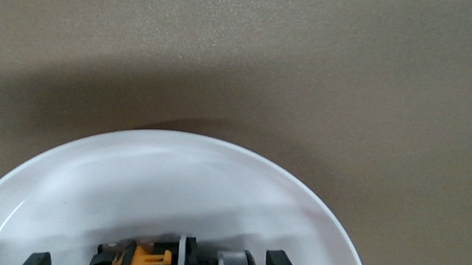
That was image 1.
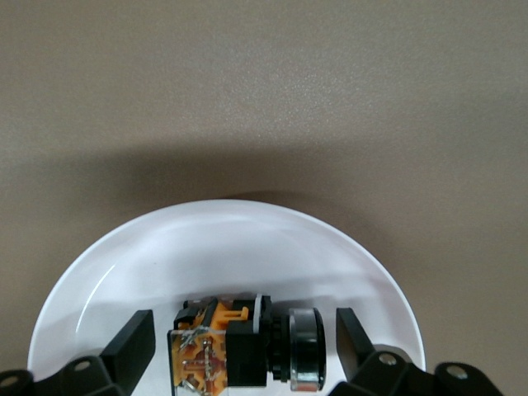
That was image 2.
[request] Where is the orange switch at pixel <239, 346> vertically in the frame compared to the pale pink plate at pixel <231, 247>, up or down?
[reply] down
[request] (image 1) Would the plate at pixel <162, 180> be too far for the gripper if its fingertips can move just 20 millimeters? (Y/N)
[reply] Y
